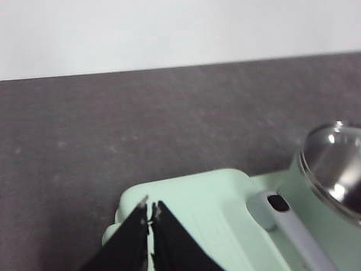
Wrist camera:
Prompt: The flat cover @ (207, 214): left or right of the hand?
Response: Right

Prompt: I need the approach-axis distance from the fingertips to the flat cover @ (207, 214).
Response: About 0.214 meters

